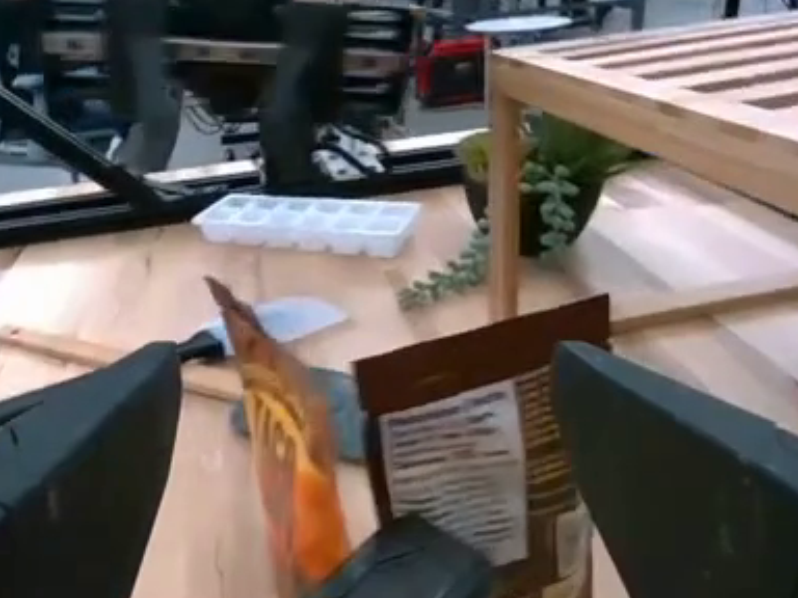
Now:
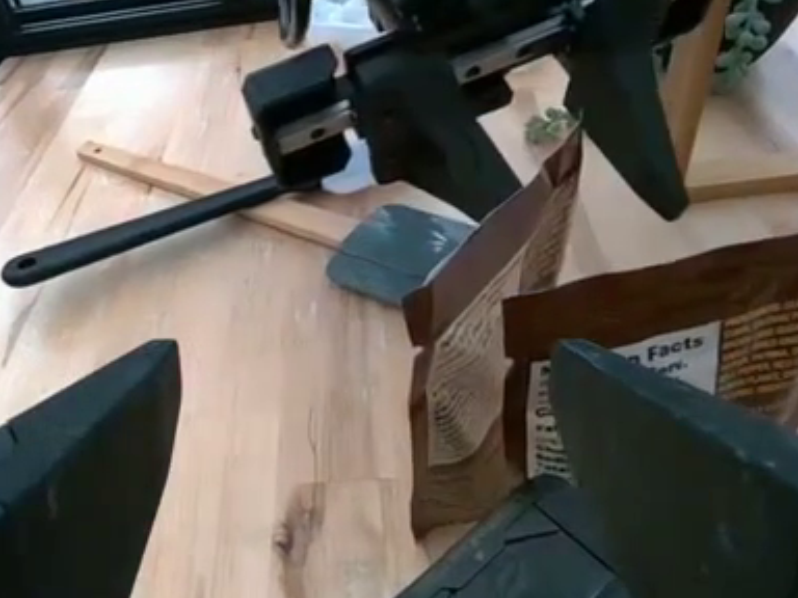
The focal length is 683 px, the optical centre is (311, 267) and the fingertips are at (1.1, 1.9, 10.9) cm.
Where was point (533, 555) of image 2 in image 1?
[398, 569]
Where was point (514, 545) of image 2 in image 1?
[383, 563]
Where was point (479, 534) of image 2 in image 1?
[355, 559]
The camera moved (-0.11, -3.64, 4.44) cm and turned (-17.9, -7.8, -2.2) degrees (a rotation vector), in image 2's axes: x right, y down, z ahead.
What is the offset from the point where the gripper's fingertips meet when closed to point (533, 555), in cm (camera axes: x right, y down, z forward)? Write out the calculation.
Same point in image 1: (398, 569)
Lens distortion: small
With the camera's turn undone = (398, 569) rotated by (17.9, 7.8, 2.2) degrees = (477, 347)
Disparity in y = 347 - 555 = -208 px
Pixels from centre = 347 - 267 = 80 px
Depth = (focal length · move down - pixels from centre · move ahead) / disparity = (683 · (-3.64) - 80 · 4.44) / (-208) = (-2486.12 - 355.2) / (-208) = -2841.32 / (-208) = 13.7 cm
Right of the camera = (x - centre x) · depth / focal length = (533 - 311) · 13.7 / 683 = 4.5 cm
Down from the camera = (y - centre y) · depth / focal length = (555 - 267) · 13.7 / 683 = 5.8 cm
Offset = (right, down, depth) - fingertips = (4.5, 5.8, 13.7) - (1.1, 1.9, 10.9) = (3.4, 3.9, 2.8) cm
Between the fingers? no
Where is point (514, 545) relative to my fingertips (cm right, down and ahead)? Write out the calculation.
Same point in image 1: (383, 563)
Lens distortion: small
With the camera's turn undone = (383, 563) rotated by (17.9, 7.8, 2.2) degrees = (463, 341)
Disparity in y = 341 - 545 = -204 px
Pixels from centre = 341 - 267 = 74 px
Depth = (focal length · move down - pixels from centre · move ahead) / disparity = (683 · (-3.64) - 74 · 4.44) / (-204) = (-2486.12 - 328.56) / (-204) = -2814.68 / (-204) = 13.8 cm
Right of the camera = (x - centre x) · depth / focal length = (514 - 311) · 13.8 / 683 = 4.1 cm
Down from the camera = (y - centre y) · depth / focal length = (545 - 267) · 13.8 / 683 = 5.6 cm
Offset = (right, down, depth) - fingertips = (4.1, 5.6, 13.8) - (1.1, 1.9, 10.9) = (3.0, 3.7, 2.9) cm
Between the fingers? no
